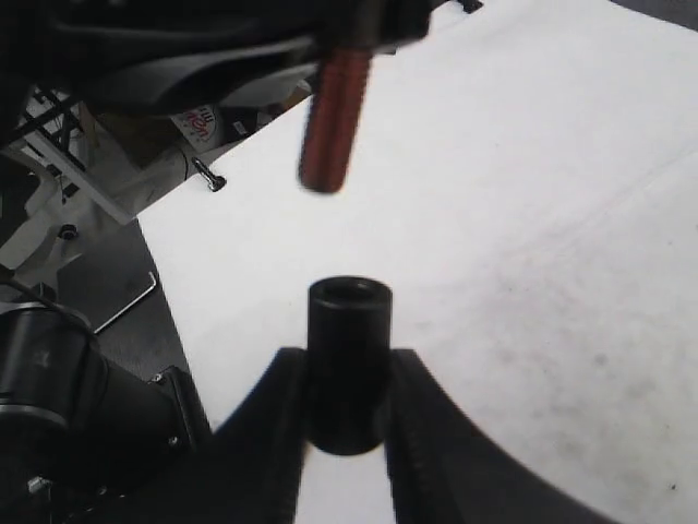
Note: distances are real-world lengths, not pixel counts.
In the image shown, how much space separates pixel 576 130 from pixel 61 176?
7.320 ft

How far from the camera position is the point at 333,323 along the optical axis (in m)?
0.105

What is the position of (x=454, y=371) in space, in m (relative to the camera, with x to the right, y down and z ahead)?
(0.078, 0.103, 0.413)

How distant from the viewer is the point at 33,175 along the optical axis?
1.750 meters

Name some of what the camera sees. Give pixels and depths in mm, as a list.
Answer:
- black sleeve (349, 361): 107 mm

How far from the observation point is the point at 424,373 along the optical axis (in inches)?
4.04

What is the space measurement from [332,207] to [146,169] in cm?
177.9

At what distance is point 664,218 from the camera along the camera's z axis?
422mm

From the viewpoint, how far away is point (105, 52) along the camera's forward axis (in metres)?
0.100

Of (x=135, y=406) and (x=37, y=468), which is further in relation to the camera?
(x=135, y=406)

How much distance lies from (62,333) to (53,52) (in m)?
0.348

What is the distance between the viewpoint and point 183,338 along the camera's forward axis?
545 mm

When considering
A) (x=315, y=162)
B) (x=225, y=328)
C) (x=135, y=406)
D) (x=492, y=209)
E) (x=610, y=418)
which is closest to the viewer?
(x=315, y=162)

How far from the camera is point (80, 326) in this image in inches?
15.99

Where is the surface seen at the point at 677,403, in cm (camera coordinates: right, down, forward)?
(20.8, 10.5, 34.4)

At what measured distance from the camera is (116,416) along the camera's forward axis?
0.419 meters

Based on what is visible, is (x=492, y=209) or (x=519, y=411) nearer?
(x=519, y=411)

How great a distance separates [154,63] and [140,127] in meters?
2.128
